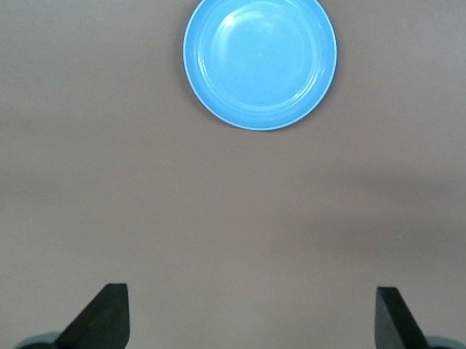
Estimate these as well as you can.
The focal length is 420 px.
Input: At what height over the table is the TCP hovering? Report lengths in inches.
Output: The tips are 17.1 in up.
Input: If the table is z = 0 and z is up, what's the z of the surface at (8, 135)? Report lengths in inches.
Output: It's 0.0 in up.
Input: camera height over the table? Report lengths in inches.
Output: It's 22.9 in up.
